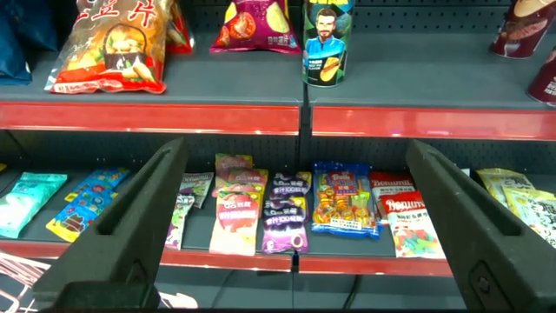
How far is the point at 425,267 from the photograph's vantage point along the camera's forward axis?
0.674m

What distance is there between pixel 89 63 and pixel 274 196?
1.678 feet

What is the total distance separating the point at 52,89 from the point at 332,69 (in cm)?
42.6

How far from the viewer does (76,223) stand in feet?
2.384

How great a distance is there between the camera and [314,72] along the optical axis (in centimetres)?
41.6

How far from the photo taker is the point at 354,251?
67.5 cm

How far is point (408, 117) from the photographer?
38.4 cm

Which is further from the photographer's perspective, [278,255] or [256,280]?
[256,280]

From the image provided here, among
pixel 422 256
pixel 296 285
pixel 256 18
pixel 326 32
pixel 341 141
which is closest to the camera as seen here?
pixel 326 32

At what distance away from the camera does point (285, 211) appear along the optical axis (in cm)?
73.9

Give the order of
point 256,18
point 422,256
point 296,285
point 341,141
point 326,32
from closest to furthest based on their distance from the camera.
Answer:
point 326,32, point 256,18, point 422,256, point 341,141, point 296,285

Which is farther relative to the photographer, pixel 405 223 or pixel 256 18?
pixel 405 223

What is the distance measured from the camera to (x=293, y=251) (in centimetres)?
66.6

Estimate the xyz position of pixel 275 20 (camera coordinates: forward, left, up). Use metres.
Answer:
(0.492, 0.006, 0.247)

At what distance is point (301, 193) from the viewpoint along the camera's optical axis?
779mm

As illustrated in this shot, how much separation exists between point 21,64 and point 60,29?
0.560 feet

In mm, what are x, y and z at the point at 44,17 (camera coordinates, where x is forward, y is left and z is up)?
(547, 459, 283)

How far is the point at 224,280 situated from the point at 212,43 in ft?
2.576

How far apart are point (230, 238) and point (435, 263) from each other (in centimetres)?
49.2

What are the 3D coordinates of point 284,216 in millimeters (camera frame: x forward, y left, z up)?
(730, -14, -139)

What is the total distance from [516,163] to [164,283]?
1.199 meters

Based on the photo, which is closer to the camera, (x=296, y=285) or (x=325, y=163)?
(x=325, y=163)

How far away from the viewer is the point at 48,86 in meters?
0.439
